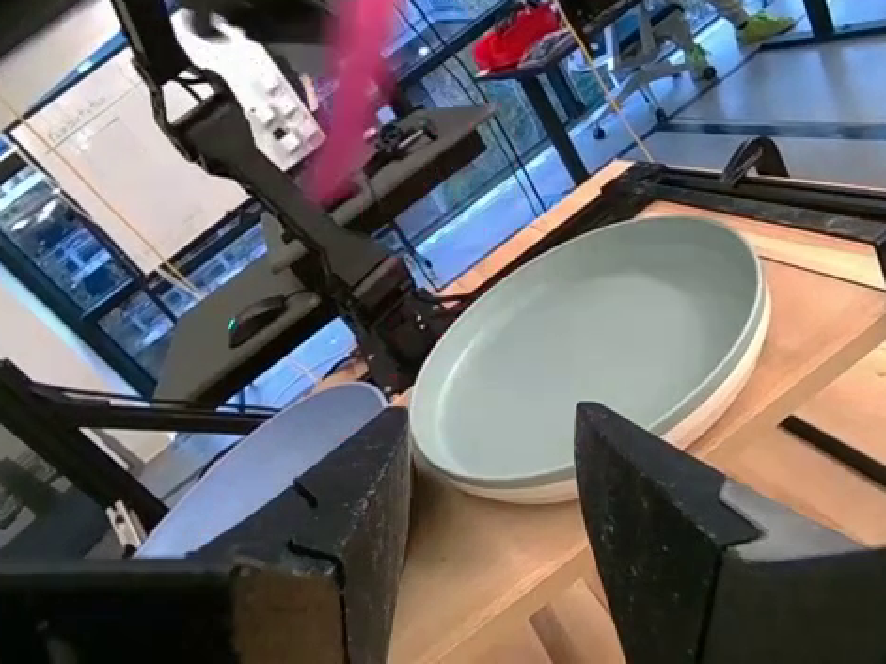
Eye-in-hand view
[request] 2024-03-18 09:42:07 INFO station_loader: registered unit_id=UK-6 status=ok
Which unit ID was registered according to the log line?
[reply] The registered unit ID was UK-6.
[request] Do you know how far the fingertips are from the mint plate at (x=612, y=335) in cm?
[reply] 22.1
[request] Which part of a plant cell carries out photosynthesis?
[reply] The chloroplast
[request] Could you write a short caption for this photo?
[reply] Gripper jaws near two dishes on a wooden surface
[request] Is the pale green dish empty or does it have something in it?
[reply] The pale green dish is empty.
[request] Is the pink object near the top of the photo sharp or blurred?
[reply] Blurred
